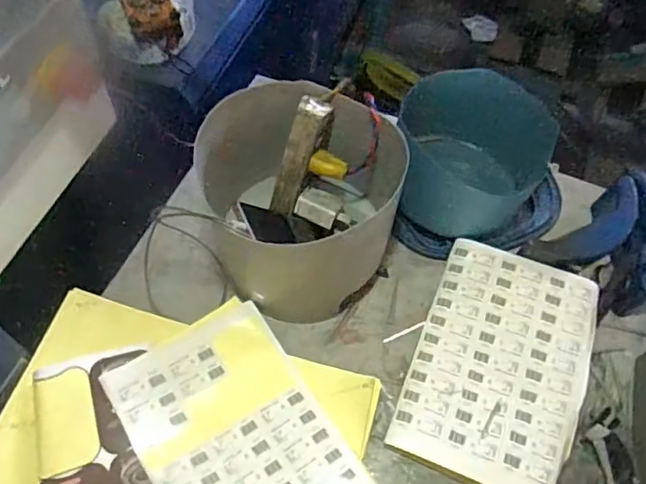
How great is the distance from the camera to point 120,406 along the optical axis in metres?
0.626

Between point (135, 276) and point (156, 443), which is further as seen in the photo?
point (135, 276)

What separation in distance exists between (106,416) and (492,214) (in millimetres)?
529

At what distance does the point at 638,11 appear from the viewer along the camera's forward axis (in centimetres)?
163.9

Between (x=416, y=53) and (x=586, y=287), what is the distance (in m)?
1.582

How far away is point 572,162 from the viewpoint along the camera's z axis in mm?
1724

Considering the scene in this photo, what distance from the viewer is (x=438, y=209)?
783 mm

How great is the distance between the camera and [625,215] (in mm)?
748

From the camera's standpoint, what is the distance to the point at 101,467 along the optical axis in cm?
59.8

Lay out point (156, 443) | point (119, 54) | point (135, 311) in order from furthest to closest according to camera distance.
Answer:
point (119, 54) > point (135, 311) > point (156, 443)

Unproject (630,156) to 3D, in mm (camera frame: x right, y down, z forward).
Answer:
(842, -234, 1592)

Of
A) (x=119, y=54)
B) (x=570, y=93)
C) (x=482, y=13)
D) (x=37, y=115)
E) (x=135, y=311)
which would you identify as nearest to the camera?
(x=37, y=115)

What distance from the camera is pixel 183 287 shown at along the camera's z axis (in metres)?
0.769

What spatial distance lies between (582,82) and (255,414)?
1484 millimetres

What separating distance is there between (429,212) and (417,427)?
0.289 meters

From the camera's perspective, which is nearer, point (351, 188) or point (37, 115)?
point (37, 115)

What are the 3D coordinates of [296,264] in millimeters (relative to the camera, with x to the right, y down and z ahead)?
(-28, 24, 617)

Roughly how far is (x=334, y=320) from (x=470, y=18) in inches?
63.23

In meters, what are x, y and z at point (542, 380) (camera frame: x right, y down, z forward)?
(0.246, 0.156, 0.652)

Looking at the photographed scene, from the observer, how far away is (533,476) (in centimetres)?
60.7

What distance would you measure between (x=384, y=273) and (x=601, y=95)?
122.1 cm

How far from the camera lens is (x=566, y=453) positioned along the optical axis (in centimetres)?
62.7

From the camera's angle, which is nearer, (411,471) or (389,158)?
(411,471)
